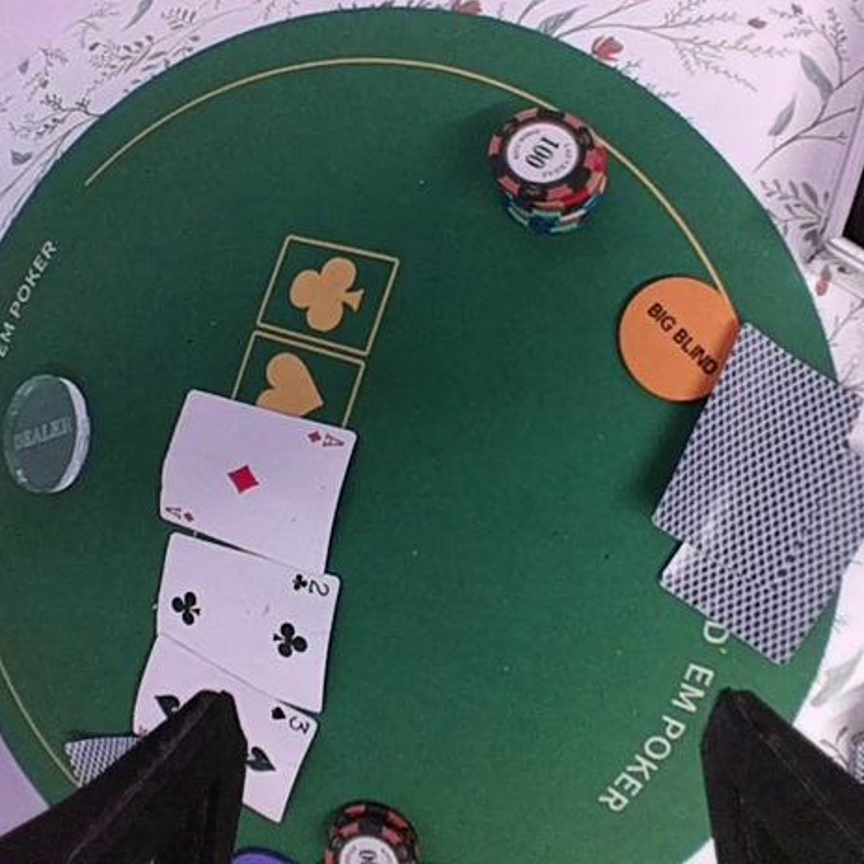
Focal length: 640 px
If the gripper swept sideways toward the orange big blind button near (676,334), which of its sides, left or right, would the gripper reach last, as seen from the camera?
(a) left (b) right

b

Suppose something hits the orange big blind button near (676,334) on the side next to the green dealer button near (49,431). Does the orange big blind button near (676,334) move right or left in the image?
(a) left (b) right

b

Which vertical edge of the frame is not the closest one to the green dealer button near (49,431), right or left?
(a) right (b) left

a

